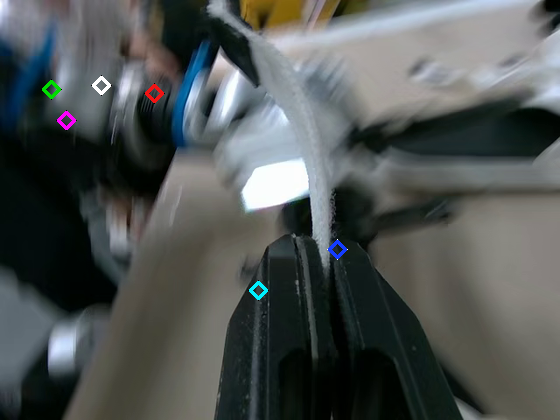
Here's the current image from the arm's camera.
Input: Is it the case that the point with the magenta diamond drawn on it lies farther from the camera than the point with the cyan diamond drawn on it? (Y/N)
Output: Y.
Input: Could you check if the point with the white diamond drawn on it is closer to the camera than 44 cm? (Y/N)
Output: Y.
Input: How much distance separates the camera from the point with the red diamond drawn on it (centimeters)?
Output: 25 cm.
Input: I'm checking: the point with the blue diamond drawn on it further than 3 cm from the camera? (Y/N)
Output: Y.
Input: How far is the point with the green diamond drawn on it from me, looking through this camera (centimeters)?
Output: 24 cm.
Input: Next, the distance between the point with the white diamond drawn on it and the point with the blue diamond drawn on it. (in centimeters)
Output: 25 cm.
